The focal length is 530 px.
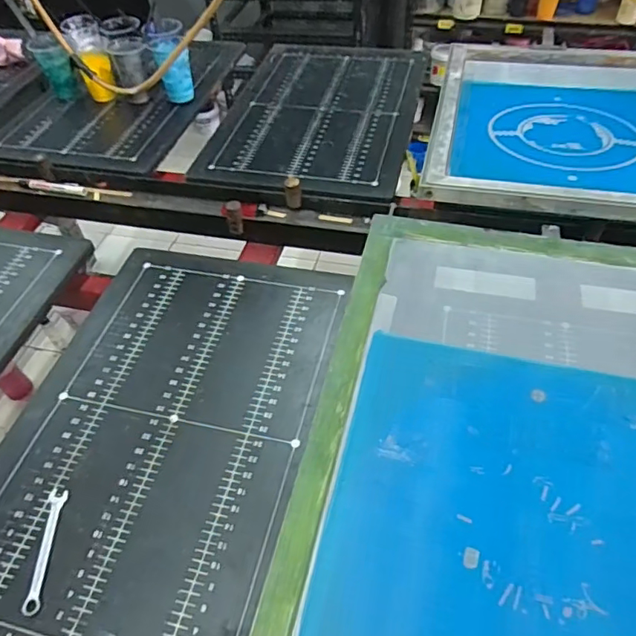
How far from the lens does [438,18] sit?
225.2 centimetres

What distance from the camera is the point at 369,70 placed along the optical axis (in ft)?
4.215

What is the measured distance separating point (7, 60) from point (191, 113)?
0.619m

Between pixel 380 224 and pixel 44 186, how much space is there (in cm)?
67.2

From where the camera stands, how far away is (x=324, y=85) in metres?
1.254

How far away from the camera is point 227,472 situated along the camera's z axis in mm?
612

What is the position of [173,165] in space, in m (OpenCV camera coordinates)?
(-0.291, -0.307, 1.058)

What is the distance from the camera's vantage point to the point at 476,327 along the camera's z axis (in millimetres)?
736

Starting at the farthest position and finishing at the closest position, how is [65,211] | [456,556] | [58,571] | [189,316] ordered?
[65,211] → [189,316] → [58,571] → [456,556]

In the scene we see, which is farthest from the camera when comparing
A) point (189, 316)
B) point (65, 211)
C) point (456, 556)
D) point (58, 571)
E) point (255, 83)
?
point (255, 83)

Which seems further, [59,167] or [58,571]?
[59,167]

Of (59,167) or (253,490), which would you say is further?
(59,167)

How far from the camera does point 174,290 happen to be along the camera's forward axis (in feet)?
2.681

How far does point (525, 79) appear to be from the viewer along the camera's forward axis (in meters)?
1.265

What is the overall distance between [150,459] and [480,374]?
1.324 ft

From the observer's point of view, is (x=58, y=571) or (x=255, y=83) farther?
(x=255, y=83)

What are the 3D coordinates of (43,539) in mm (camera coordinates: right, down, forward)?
(-301, 243, 576)

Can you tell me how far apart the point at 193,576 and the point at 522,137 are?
914 millimetres

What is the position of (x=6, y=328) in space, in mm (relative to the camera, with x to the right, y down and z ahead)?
(-470, 16, 793)

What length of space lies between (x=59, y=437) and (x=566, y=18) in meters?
2.438

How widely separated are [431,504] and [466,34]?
7.562ft

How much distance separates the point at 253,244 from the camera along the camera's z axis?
906mm

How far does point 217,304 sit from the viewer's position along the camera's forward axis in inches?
31.14
